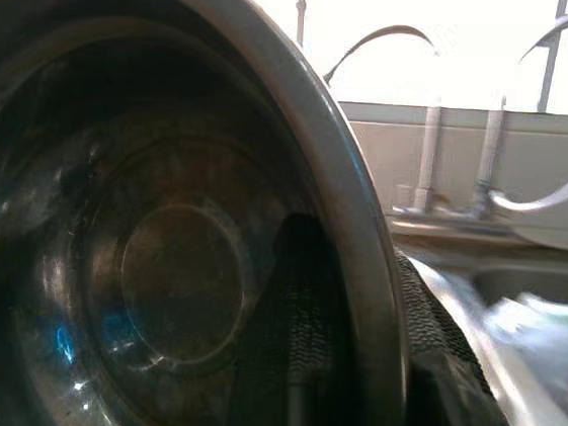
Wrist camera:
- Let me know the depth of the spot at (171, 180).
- 13.3 centimetres
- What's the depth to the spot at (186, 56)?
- 10.1 centimetres
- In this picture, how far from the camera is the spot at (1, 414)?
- 13.5 centimetres
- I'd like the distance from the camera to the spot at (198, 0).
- 6.4 centimetres
